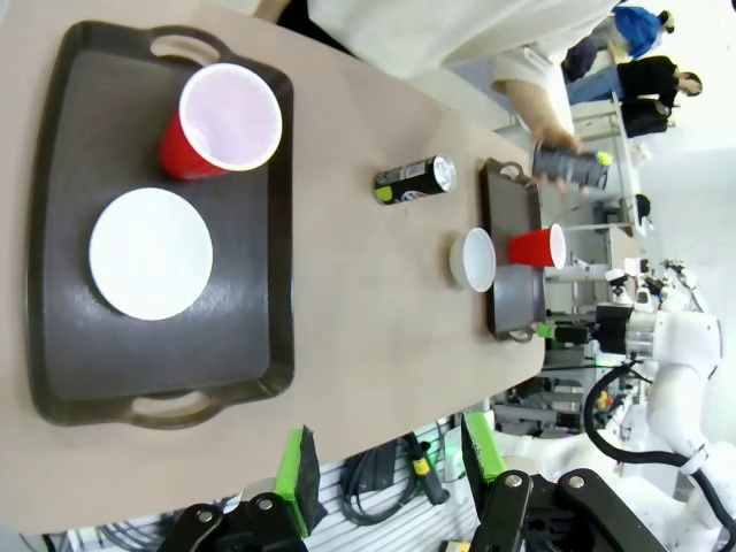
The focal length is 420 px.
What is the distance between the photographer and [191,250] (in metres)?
0.37

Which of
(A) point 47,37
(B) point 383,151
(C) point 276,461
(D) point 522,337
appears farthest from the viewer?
(D) point 522,337

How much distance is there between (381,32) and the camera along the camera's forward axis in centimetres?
56.5

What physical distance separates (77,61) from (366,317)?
50.9 centimetres

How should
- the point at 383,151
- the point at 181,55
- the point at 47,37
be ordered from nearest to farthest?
the point at 47,37, the point at 181,55, the point at 383,151

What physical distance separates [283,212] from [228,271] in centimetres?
9.9

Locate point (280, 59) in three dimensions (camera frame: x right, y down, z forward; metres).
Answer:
(-0.108, -0.311, 0.510)

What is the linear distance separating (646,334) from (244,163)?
2.046 feet

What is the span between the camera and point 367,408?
0.60m

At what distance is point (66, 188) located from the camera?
0.32 m

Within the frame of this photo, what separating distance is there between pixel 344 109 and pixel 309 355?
0.37 m

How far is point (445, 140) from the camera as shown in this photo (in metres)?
0.84

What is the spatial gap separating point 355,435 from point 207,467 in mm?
234

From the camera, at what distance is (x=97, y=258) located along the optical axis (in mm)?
296

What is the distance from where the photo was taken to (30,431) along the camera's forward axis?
0.28 metres

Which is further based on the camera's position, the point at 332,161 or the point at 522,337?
the point at 522,337

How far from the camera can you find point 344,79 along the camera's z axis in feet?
1.97

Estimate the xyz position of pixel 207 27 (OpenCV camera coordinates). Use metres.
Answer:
(-0.189, -0.322, 0.428)

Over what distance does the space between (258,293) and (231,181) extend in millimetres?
137

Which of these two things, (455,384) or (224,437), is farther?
(455,384)

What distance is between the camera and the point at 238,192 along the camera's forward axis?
472mm

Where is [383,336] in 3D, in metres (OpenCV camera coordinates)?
(0.038, 0.080, 0.648)

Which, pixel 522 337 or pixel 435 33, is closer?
pixel 435 33
